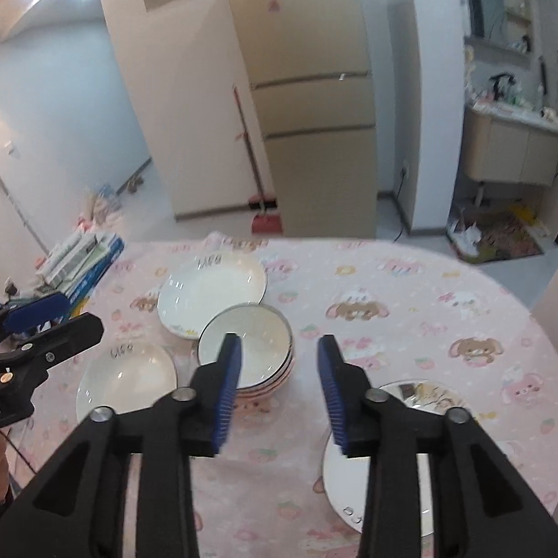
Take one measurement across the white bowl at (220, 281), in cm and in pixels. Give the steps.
Physical span: about 20.5 cm
Opposite edges: (160, 319), (259, 261)
Span in pixels = sqrt((259 - 160)^2 + (319 - 261)^2) = 115 px
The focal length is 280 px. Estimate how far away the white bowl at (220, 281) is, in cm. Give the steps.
Depth = focal length * physical span / span in pixels = 280 * 20.5 / 115 = 49.9 cm
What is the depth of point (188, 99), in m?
1.450
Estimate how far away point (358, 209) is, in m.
1.389
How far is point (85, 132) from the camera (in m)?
2.273
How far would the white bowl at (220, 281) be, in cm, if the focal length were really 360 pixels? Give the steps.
Depth = focal length * physical span / span in pixels = 360 * 20.5 / 115 = 64.2 cm
